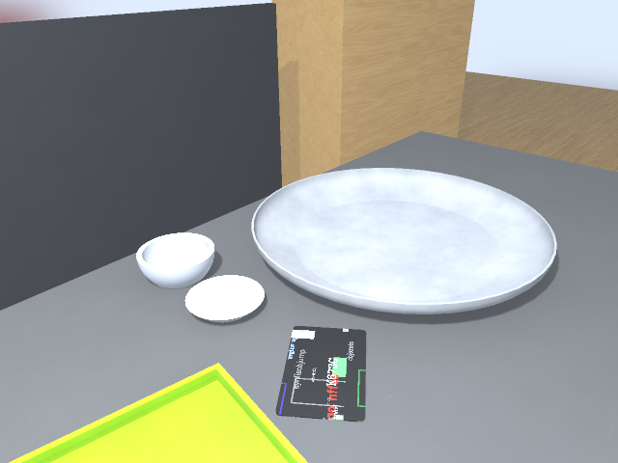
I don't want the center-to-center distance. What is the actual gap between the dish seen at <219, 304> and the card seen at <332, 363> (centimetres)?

3.2

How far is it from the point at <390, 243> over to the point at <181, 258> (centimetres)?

19.6

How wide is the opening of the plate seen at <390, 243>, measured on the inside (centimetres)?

27.1

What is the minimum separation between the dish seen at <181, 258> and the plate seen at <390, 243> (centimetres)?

3.5

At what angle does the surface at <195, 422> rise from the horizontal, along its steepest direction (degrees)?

0

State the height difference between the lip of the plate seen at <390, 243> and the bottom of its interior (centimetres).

2.4

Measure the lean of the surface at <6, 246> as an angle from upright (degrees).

0

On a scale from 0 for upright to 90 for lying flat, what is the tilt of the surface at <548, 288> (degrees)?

90

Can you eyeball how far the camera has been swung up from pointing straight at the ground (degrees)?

63

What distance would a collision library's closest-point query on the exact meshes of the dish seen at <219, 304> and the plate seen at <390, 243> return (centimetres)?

1.7

